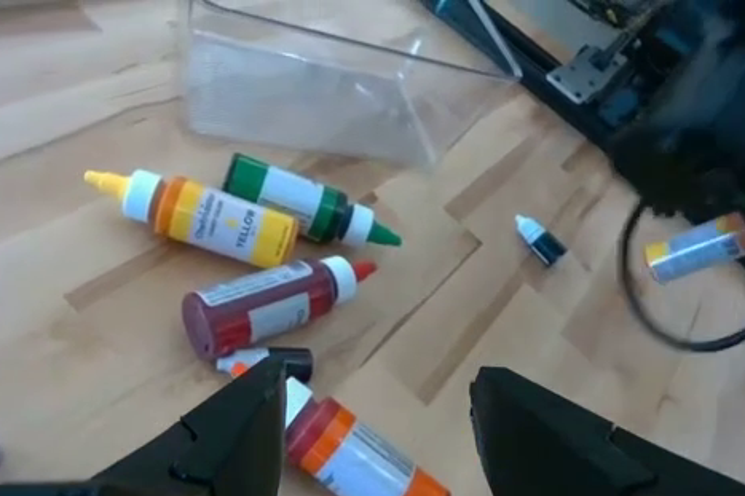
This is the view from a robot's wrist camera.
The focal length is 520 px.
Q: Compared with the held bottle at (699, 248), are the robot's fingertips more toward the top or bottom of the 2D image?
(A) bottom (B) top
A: A
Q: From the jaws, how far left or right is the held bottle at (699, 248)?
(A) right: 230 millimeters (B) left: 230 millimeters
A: A
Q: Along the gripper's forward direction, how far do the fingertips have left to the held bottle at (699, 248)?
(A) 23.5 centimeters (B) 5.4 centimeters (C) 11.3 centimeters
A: A
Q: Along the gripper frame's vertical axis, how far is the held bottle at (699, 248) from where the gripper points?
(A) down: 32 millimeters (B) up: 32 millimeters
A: A
